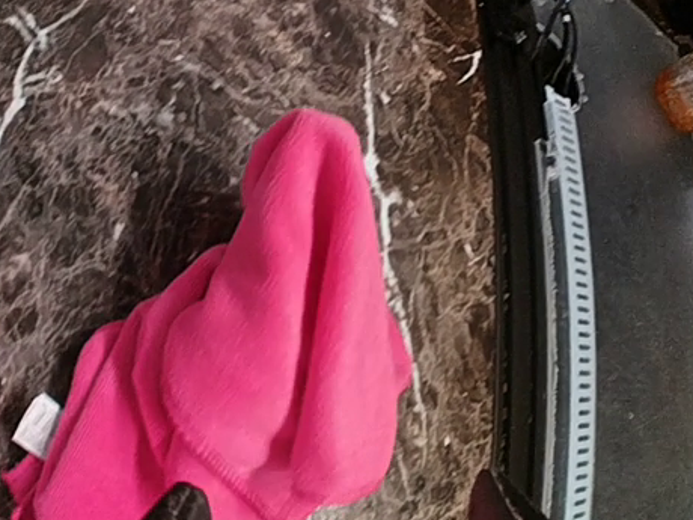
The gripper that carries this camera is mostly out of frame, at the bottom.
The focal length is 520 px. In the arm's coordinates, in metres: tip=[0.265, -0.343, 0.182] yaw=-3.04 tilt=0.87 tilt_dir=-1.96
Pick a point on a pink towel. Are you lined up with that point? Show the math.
Pink towel: at (249, 386)
Spot straight below the gripper: (201, 451)
Error right in the picture ≈ 0.016 m
Error up in the picture ≈ 0.027 m
Picture right, in the arm's axes = (cos(yaw), sin(yaw)) = (cos(-3.04), sin(-3.04)) = (-0.995, -0.101)
Picture up, in the arm's axes = (-sin(yaw), cos(yaw)) = (0.101, -0.995)
Move = error right × picture right + error up × picture up = 0.016 × (-0.995, -0.101) + 0.027 × (0.101, -0.995) = (-0.013, -0.028) m
Goal = tip + move = (0.265, -0.343) + (-0.013, -0.028) = (0.252, -0.371) m
Length of the move = √((-0.013)² + (-0.028)²) = 0.031 m
Lined up (within 0.02 m)? 0.031 ≥ 0.02, so no
